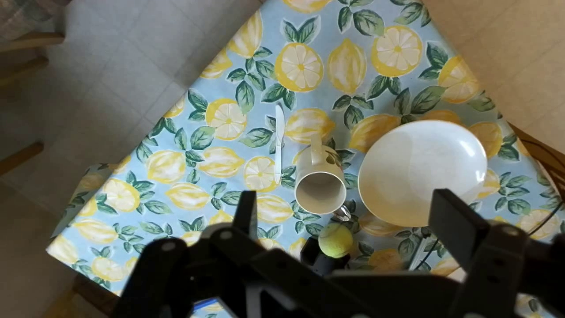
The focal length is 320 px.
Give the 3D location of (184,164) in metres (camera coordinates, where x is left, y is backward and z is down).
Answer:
(0.191, -0.614, 0.006)

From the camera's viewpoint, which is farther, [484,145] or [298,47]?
[484,145]

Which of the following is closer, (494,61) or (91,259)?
(91,259)

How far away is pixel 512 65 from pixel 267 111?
1.107 meters

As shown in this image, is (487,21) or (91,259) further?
(487,21)

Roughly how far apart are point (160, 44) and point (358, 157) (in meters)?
0.993

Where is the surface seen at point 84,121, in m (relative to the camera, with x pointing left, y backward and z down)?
(0.870, -1.404, -0.172)

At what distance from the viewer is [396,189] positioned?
1.970 ft

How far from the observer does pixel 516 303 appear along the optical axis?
0.246 ft

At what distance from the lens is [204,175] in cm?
62.3

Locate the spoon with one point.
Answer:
(343,213)

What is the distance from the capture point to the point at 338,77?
519 millimetres

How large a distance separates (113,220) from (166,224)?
0.371 ft

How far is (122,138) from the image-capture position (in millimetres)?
1430

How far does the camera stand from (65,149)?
4.834 ft

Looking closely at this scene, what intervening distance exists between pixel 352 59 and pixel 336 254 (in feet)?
1.164

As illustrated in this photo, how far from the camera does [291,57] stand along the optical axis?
20.04 inches

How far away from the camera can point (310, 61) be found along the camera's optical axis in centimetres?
51.0
